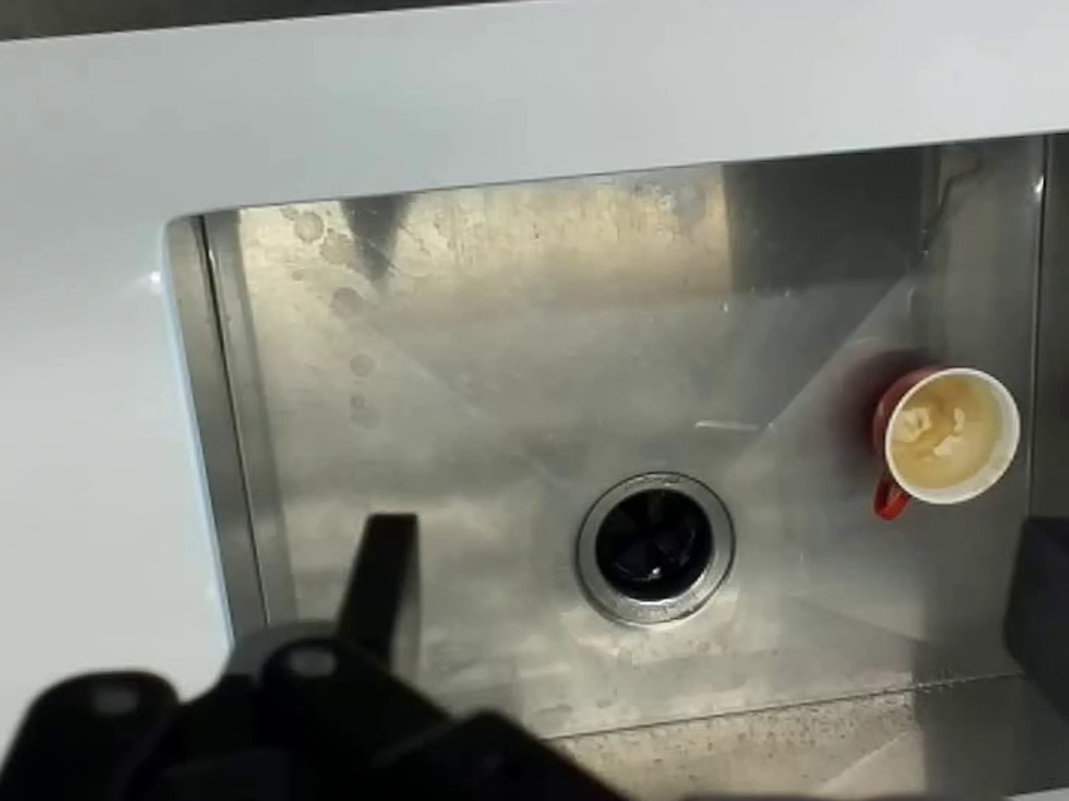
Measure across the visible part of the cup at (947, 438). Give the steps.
True span: about 8.7 cm
Opposite edges: (946, 368), (948, 504)
Span in the image = sqrt((948 - 946)^2 + (504 - 368)^2) = 136 px
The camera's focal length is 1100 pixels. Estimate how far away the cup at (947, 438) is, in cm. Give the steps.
Distance from the camera = focal length * true span / span in the image = 1100 * 8.7 / 136 = 70.4 cm
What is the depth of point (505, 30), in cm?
53.5
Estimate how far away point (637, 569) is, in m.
0.730
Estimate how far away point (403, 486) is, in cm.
69.6
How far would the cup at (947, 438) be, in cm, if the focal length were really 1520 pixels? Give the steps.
Distance from the camera = focal length * true span / span in the image = 1520 * 8.7 / 136 = 97.2 cm
